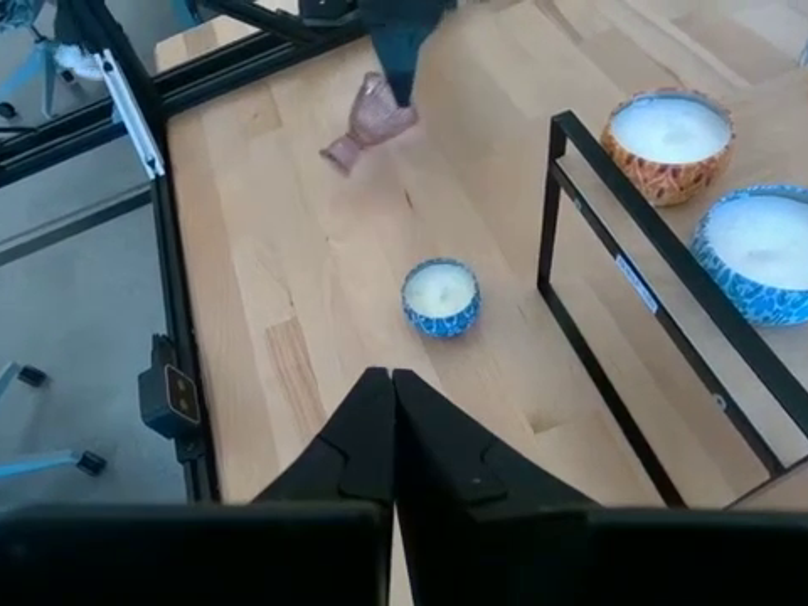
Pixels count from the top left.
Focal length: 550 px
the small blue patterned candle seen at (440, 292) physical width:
60 mm.
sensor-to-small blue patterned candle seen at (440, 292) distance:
440 mm.
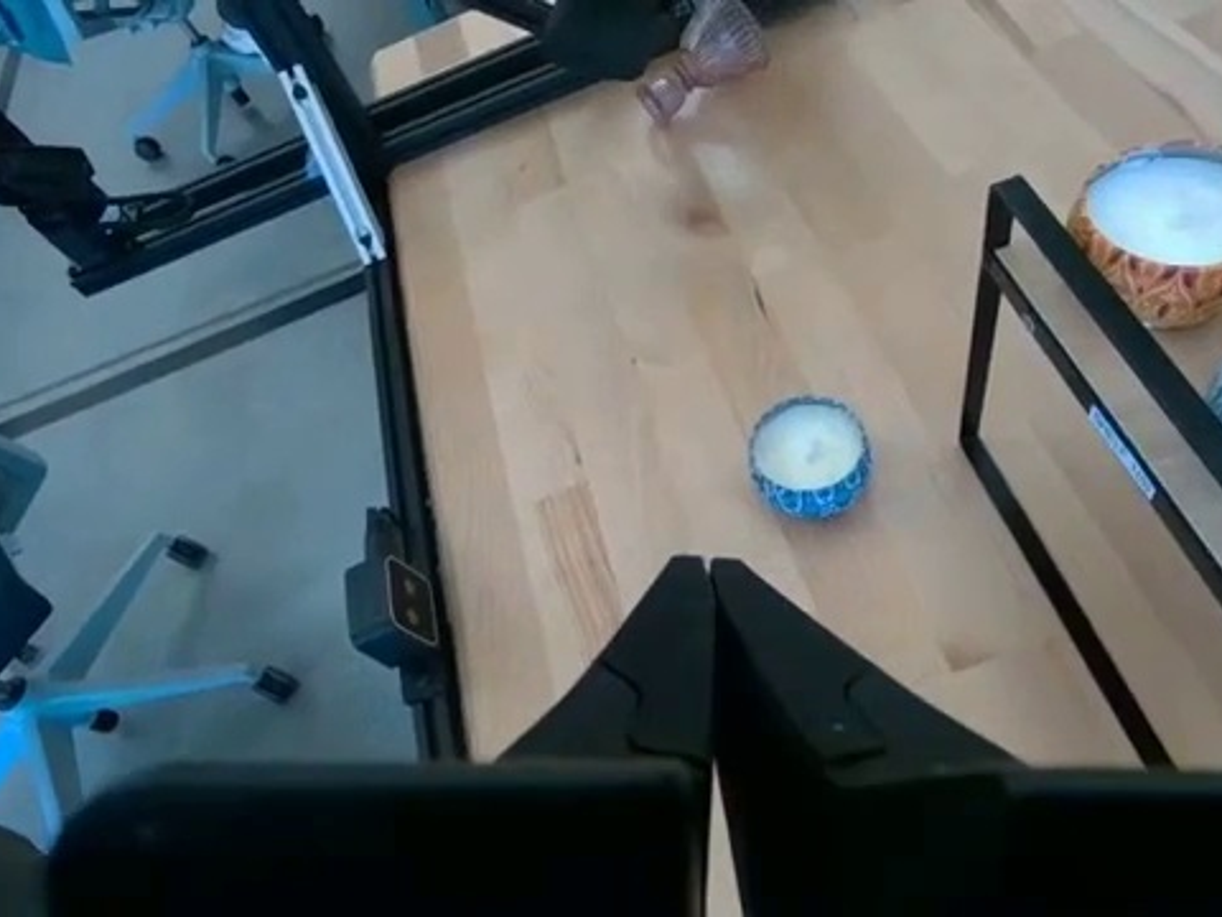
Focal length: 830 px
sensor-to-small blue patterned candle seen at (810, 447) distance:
430 mm.
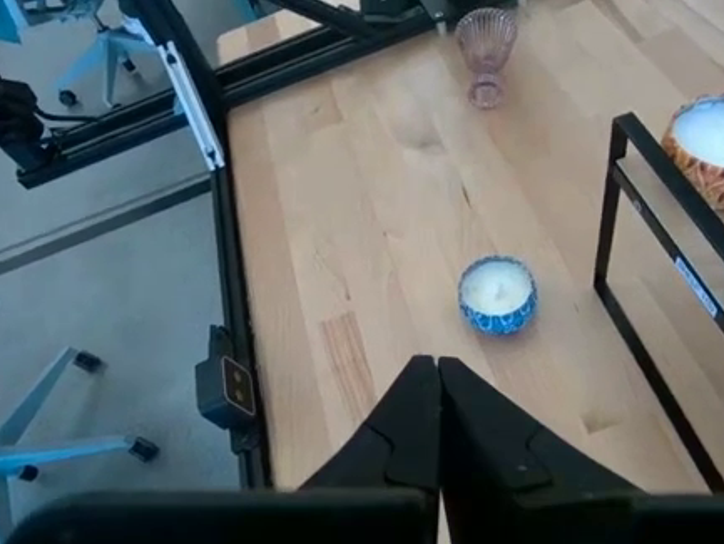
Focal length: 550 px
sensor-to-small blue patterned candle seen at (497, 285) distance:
440 mm.
